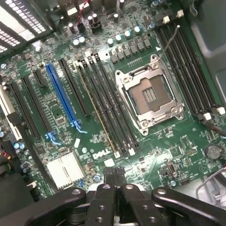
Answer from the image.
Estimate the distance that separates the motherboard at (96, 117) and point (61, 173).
96mm.
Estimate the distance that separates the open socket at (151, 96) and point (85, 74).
100mm.
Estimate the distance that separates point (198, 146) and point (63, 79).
221mm.
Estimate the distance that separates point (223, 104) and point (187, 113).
53mm.
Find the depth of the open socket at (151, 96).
270mm.
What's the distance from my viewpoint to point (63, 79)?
270mm.
